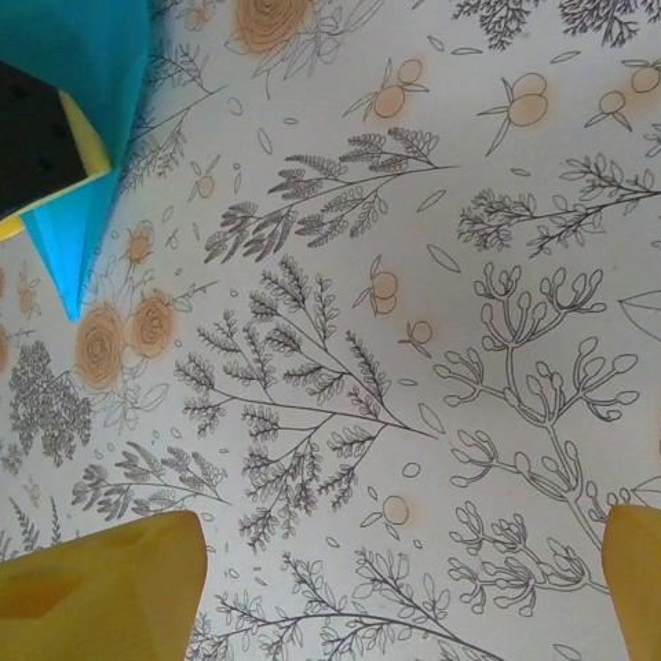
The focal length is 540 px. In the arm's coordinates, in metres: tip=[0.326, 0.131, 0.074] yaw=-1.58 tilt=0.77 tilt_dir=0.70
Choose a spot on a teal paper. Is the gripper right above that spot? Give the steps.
Teal paper: at (86, 47)
Where the gripper would land: (523, 484)
Offset right in the picture ≈ -0.179 m
Offset up in the picture ≈ 0.179 m
Picture right, in the arm's axes = (cos(yaw), sin(yaw)) = (cos(-1.58), sin(-1.58)) = (-0.009, -1.000)
Picture up, in the arm's axes = (-sin(yaw), cos(yaw)) = (1.000, -0.009)
Move = offset right · picture right + offset up · picture up = -0.179 · (-0.009, -1.000) + 0.179 · (1.000, -0.009) = (0.181, 0.177) m
New position = tip + move = (0.326, 0.131) + (0.181, 0.177) = (0.507, 0.308) m
Distance to move = √(0.181² + 0.177²) = 0.253 m
Lined up (within 0.02 m)? 0.253 ≥ 0.02, so no
